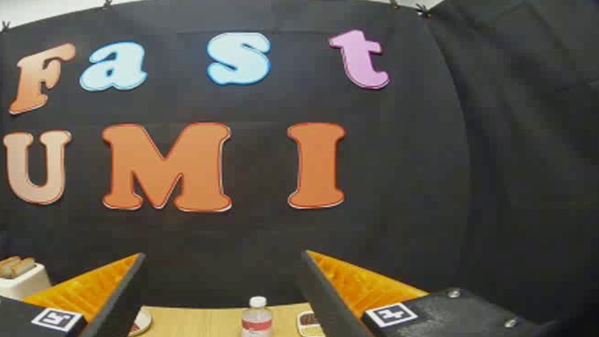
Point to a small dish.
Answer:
(140, 322)

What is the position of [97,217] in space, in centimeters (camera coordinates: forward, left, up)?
(58.2, 49.8, -12.5)

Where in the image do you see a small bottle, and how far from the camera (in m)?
[256,322], 0.459 m

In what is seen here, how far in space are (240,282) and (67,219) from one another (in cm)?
49.2

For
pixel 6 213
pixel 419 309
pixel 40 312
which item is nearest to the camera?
pixel 40 312

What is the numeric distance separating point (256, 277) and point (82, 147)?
0.568 metres

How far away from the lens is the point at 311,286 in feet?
0.425

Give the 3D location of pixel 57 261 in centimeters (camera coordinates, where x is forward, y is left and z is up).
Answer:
(53.8, 63.5, -26.0)

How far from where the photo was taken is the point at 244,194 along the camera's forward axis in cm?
68.2

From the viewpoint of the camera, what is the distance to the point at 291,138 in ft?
2.357

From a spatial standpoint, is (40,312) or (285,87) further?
(285,87)

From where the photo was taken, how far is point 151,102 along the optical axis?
0.630m

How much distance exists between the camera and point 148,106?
628 millimetres

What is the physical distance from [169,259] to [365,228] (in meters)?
0.523

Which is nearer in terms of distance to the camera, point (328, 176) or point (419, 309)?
point (419, 309)

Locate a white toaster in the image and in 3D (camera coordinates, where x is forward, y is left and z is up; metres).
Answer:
[14,276], at (0.323, 0.552, -0.227)

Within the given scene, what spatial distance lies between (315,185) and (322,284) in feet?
2.022

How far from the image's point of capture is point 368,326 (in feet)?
0.280

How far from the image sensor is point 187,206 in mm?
644

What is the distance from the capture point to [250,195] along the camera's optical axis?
2.248 ft
